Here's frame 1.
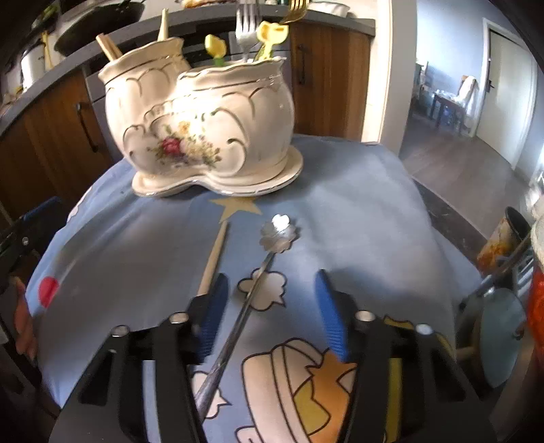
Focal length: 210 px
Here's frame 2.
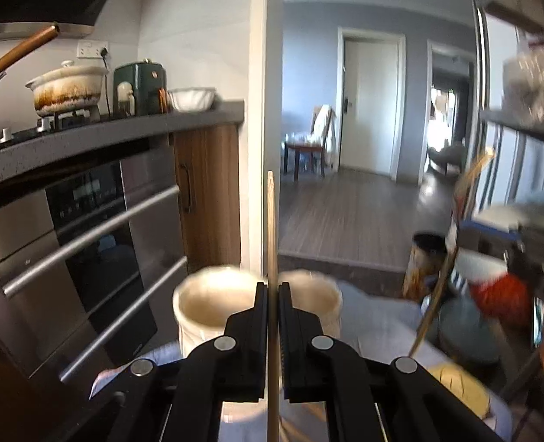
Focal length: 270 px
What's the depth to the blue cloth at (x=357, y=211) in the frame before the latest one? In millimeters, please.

169

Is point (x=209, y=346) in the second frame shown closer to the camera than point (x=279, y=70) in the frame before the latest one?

yes

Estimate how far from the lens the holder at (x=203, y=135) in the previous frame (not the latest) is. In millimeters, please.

132

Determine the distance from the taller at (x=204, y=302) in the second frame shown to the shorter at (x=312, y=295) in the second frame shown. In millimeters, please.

122

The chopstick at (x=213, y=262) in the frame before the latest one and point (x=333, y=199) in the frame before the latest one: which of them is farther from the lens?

point (x=333, y=199) in the frame before the latest one

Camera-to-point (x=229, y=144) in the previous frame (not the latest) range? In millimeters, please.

133

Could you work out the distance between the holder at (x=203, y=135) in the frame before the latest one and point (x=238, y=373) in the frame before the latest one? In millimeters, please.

152

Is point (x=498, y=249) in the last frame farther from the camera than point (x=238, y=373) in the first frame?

yes

